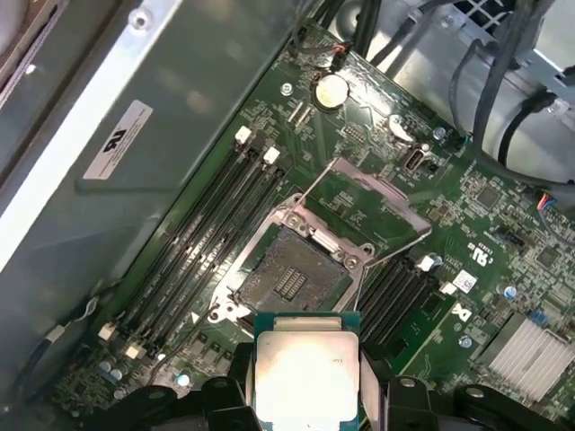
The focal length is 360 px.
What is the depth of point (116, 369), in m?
0.236
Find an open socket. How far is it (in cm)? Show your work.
Location: (292, 277)
Edges: (243, 316), (392, 185)
Size in the image = √((392 - 243)² + (316 - 185)²) = 198 px
Actual size ≈ 13.0 cm
Depth = focal length × actual size / size in the image = 360 × 13.0 / 198 = 23.6 cm
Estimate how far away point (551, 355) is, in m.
0.236
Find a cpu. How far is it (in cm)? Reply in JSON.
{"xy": [305, 369], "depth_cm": 15.0}
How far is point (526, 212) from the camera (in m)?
0.236
